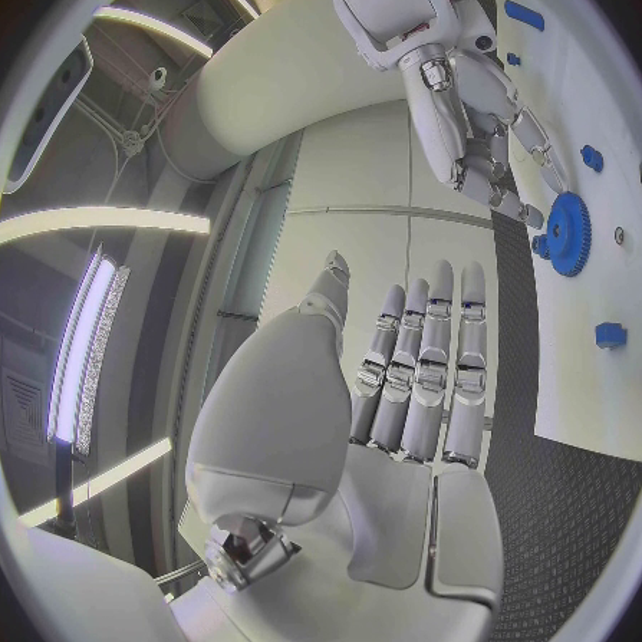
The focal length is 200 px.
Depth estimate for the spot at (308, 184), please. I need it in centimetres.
116.1 cm
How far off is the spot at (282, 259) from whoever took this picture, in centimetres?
114.6 cm
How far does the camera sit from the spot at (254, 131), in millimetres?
1166 mm
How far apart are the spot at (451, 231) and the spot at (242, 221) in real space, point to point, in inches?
64.8 in
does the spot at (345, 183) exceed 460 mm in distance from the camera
Yes
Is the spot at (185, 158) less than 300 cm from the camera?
Yes
